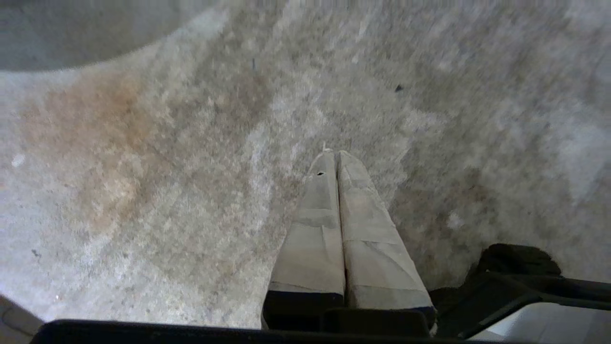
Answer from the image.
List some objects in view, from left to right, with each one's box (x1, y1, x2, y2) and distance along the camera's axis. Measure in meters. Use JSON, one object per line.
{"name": "black plastic object", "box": [436, 272, 611, 339], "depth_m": 0.336}
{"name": "black plastic object", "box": [474, 244, 561, 276], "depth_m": 0.485}

